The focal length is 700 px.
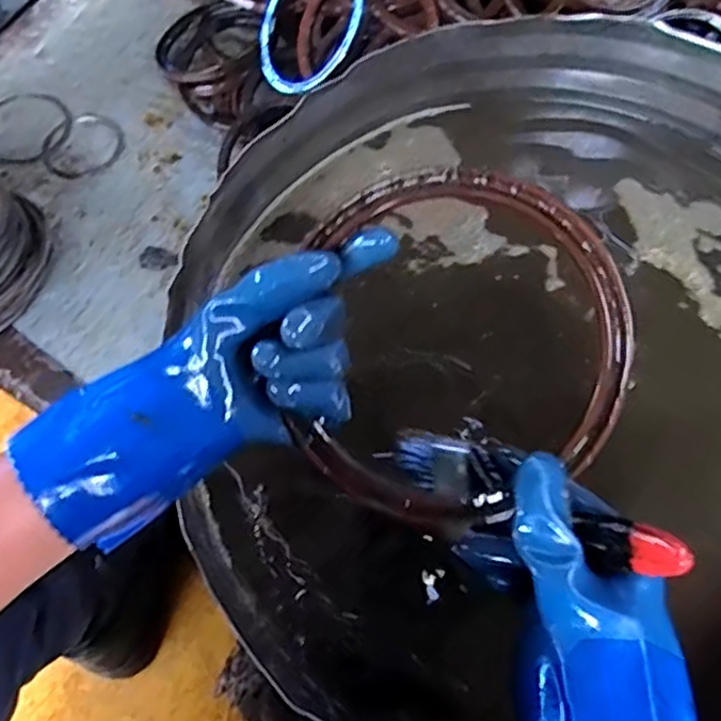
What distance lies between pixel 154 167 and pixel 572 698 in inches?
34.93

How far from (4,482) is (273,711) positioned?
0.455m

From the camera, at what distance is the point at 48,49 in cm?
108.4

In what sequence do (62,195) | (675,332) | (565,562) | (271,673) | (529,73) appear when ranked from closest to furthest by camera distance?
(565,562) → (271,673) → (675,332) → (529,73) → (62,195)

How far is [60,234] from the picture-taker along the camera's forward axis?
94.7 cm

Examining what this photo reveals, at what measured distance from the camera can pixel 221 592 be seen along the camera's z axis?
489mm

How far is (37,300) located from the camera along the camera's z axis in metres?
0.891

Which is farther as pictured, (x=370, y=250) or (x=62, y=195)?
(x=62, y=195)

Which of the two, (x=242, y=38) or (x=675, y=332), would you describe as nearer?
(x=675, y=332)

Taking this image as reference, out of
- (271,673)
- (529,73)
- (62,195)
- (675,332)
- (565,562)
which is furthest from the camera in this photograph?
(62,195)

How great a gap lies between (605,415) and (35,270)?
741mm

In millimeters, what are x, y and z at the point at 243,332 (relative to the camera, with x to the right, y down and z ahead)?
(-61, -15, 369)

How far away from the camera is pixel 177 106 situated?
1056 millimetres

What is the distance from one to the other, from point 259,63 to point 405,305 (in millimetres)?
572

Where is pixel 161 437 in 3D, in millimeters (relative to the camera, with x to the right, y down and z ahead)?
(-103, 40, 362)

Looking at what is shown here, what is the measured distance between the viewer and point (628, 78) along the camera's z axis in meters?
0.620

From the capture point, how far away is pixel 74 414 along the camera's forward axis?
36.3cm

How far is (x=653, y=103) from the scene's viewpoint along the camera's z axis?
630 mm

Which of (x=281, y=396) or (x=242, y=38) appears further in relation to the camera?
(x=242, y=38)

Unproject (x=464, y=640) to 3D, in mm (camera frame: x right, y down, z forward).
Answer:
(71, 190, 477)

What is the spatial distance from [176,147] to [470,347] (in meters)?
0.659

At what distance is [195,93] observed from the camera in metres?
1.019

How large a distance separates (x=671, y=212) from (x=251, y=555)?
45.3cm
